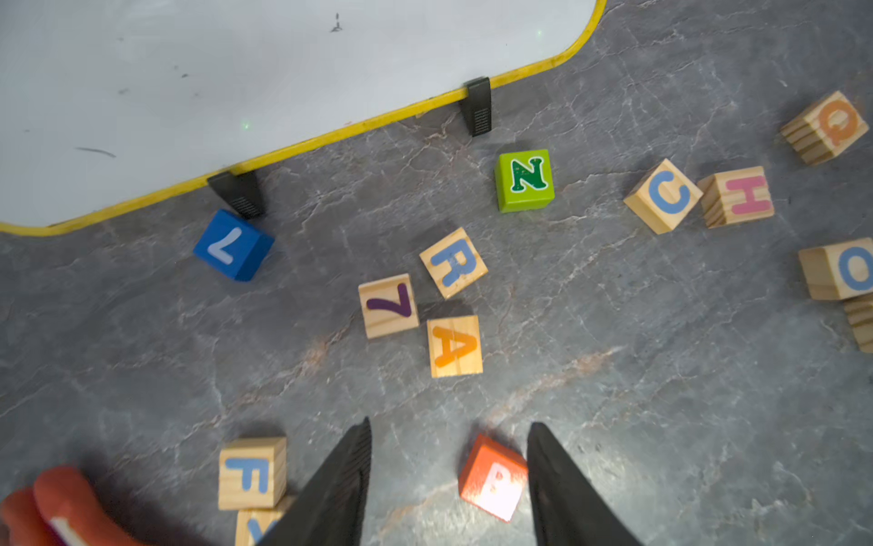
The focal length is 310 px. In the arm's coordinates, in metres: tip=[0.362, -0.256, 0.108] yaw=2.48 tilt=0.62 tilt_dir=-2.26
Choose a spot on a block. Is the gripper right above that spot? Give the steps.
Block: at (232, 247)
Where the gripper would land: (435, 383)
Error right in the picture ≈ -0.116 m
Error up in the picture ≈ 0.073 m
Picture right, in the arm's axes = (cos(yaw), sin(yaw)) = (cos(2.48), sin(2.48)) = (-0.789, 0.614)
Picture up, in the arm's axes = (-sin(yaw), cos(yaw)) = (-0.614, -0.789)
Move = error right · picture right + error up · picture up = -0.116 · (-0.789, 0.614) + 0.073 · (-0.614, -0.789) = (0.047, -0.129) m
Target = tip + move = (0.362, -0.256) + (0.047, -0.129) = (0.409, -0.385) m
Distance to move = √(0.047² + (-0.129)²) = 0.137 m
Lined up (within 0.02 m)? 0.137 ≥ 0.02, so no
